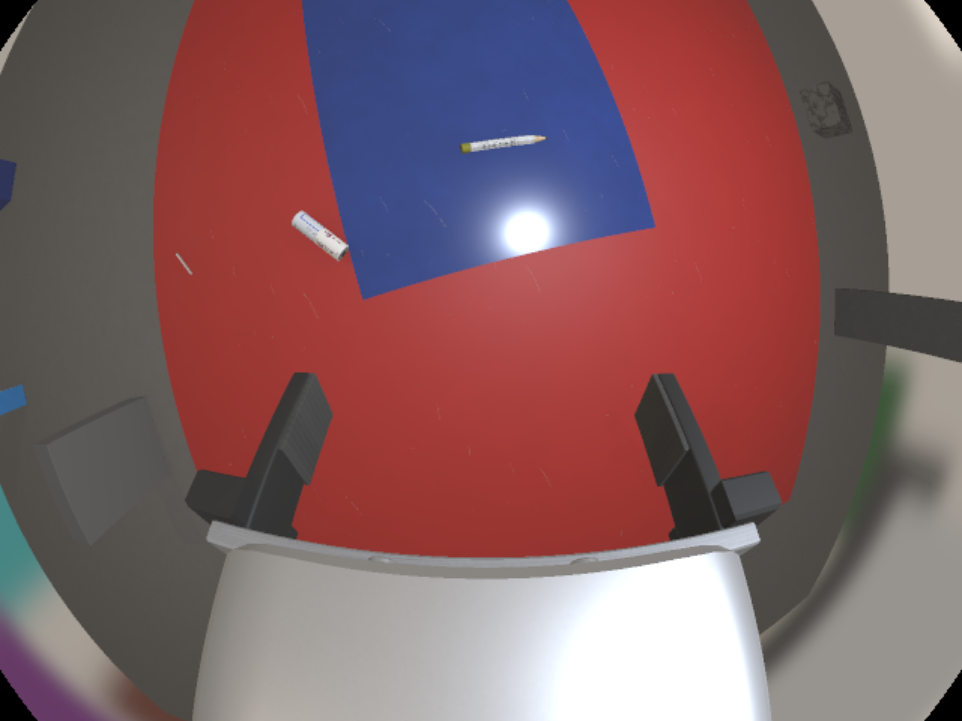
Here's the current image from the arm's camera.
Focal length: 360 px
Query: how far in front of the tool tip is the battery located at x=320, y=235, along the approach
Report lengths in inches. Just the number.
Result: 9.3
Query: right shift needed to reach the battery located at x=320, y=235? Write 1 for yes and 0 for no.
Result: 0
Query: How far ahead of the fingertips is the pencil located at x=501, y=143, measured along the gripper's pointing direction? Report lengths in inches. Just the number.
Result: 12.6
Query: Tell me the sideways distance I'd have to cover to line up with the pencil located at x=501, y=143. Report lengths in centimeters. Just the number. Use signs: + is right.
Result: +1.8
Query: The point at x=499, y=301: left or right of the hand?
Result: right
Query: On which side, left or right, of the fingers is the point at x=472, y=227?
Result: left
